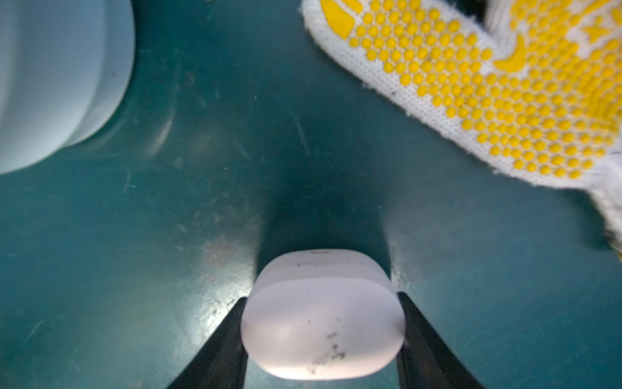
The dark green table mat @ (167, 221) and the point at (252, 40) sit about 7.8 centimeters from each other.
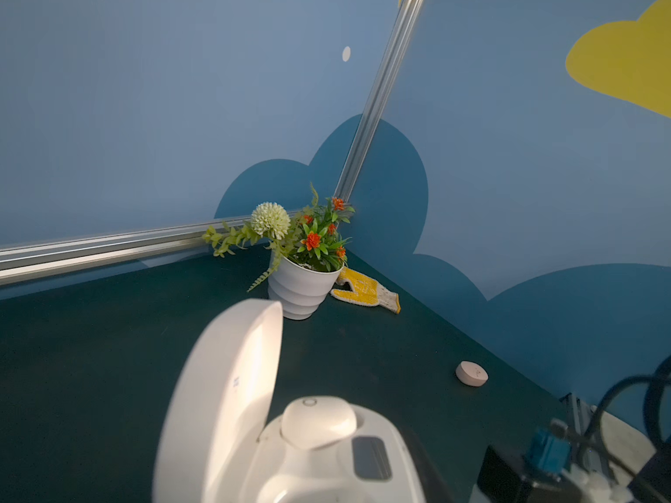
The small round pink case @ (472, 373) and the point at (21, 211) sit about 72.7 centimeters from each other.
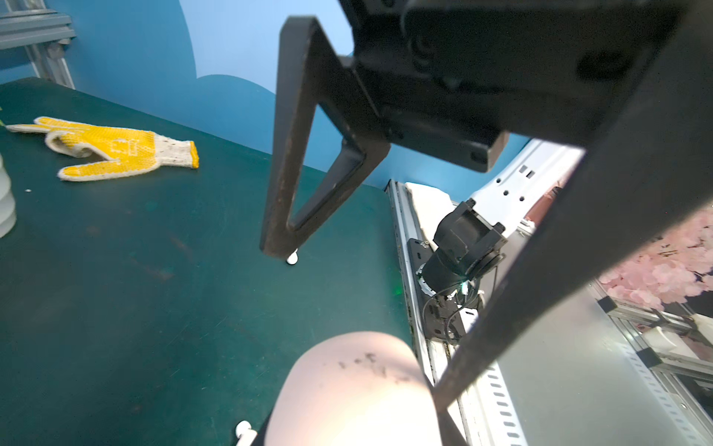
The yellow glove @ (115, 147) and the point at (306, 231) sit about 47.0 centimeters from each other.
